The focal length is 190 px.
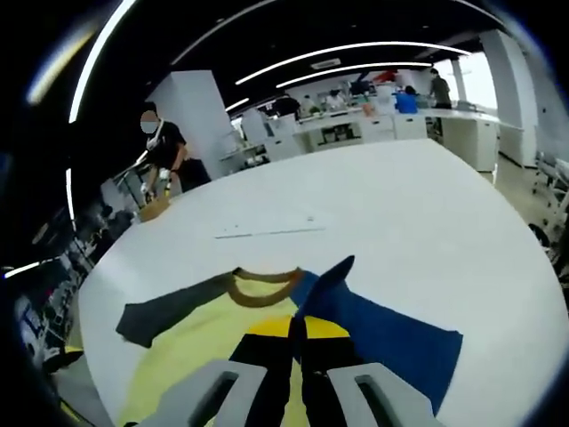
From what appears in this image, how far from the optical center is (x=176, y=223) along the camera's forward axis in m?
0.70

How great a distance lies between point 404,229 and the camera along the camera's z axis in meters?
0.28

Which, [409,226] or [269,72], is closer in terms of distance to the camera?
[409,226]

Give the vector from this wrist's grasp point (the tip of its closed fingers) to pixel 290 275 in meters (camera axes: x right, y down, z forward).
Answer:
(-0.016, 0.016, 0.151)

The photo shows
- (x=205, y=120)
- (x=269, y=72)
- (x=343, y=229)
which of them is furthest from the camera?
(x=269, y=72)

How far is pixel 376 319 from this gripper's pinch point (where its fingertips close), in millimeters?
108

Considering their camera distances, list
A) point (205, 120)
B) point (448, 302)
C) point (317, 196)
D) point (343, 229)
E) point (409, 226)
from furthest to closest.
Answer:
point (205, 120) → point (317, 196) → point (343, 229) → point (409, 226) → point (448, 302)

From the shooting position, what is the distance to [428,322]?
150 mm

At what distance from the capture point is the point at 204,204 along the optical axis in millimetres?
776

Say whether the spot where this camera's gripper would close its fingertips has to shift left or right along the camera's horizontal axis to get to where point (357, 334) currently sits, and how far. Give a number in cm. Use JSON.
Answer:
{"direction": "right", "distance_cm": 5.7}

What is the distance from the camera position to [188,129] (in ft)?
7.23

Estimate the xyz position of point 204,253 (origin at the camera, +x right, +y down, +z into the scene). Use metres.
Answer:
(-0.216, 0.064, 0.422)

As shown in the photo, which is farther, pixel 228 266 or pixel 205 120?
pixel 205 120

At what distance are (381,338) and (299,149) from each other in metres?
2.31

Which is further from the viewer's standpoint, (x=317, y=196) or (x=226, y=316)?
(x=317, y=196)

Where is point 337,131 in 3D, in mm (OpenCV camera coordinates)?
(1020, -2255, 3919)

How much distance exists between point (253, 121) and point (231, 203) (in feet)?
6.39

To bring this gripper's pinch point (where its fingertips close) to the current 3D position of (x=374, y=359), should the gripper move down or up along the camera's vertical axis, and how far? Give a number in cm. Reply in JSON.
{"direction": "down", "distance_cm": 7.8}

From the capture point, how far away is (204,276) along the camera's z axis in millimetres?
348

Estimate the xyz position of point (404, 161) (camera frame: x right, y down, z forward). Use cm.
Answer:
(35.1, -21.1, 50.0)

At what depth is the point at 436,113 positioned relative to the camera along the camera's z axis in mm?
1510

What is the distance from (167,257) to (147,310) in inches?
8.20

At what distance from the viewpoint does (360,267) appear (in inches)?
9.96

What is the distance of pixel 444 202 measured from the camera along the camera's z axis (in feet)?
0.94

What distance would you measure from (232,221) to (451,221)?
1.710 feet

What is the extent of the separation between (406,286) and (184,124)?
3110 mm

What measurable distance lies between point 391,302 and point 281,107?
4680mm
